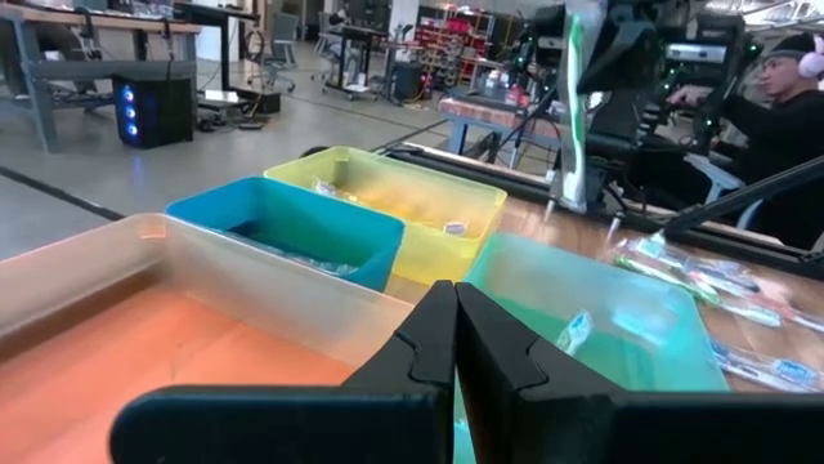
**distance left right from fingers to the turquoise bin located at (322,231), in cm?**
Left: 11.3 centimetres

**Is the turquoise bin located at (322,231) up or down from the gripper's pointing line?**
Down

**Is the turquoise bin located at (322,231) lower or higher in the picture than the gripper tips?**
Higher

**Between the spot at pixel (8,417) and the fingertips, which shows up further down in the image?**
The spot at pixel (8,417)

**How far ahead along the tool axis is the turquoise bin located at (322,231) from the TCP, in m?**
0.336 metres

